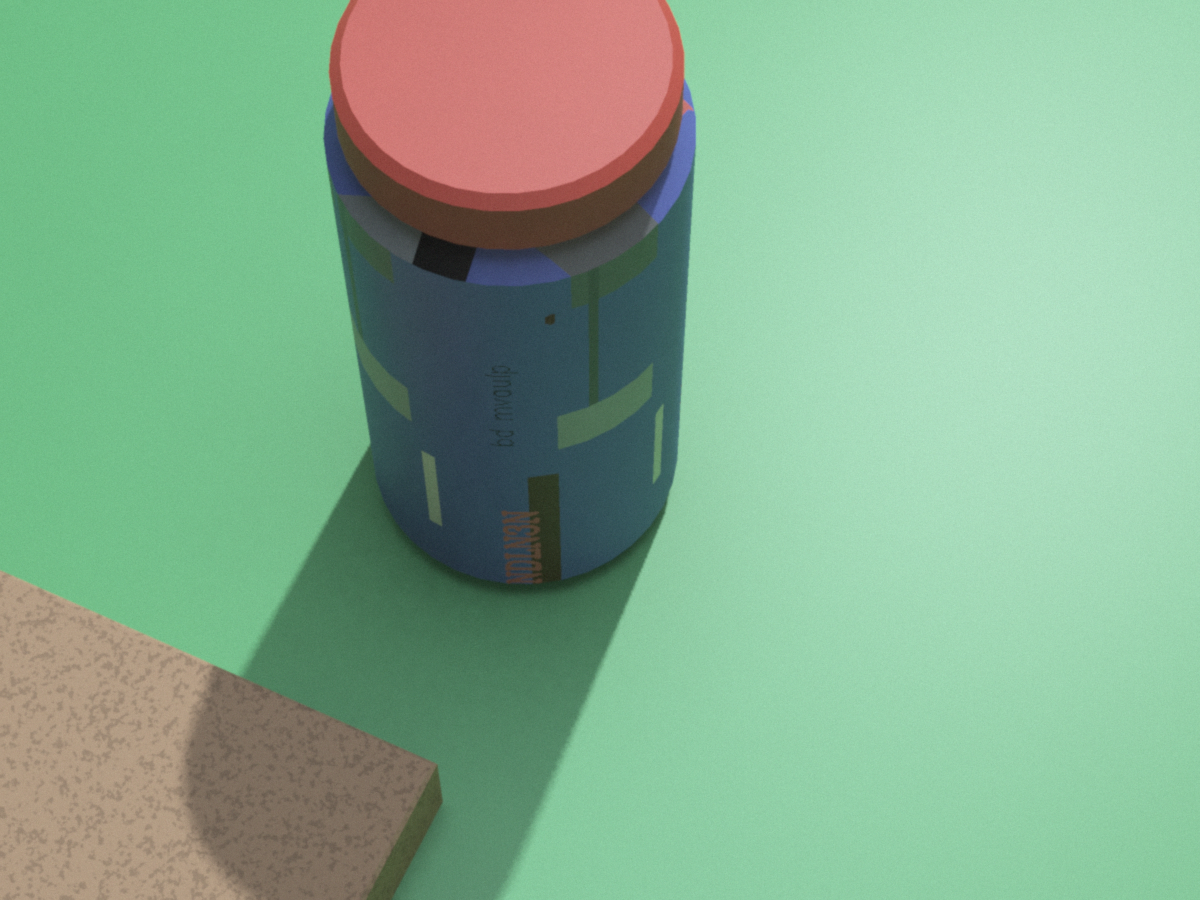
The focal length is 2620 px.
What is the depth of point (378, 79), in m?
0.418
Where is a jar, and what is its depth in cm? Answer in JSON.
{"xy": [516, 269], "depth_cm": 42.3}
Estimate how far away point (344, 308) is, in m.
0.559
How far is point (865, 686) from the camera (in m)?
0.518
